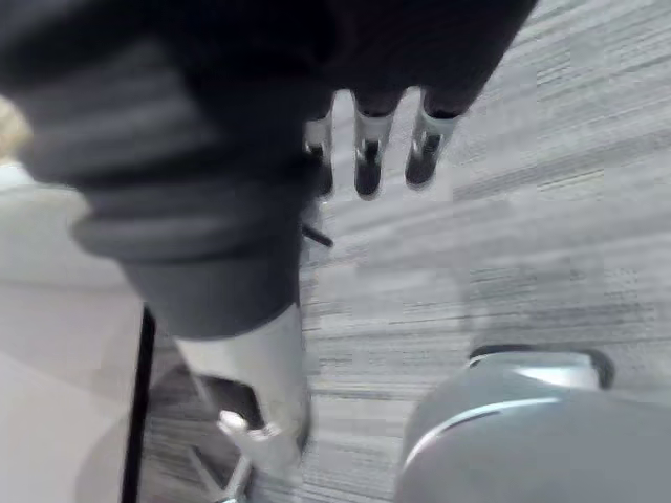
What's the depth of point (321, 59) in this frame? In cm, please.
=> 4.4 cm
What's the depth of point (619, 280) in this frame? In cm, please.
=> 47.2 cm
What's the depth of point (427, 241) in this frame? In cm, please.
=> 64.2 cm
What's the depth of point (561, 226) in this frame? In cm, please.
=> 52.6 cm
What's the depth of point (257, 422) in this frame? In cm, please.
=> 11.9 cm
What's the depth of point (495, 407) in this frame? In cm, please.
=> 21.3 cm
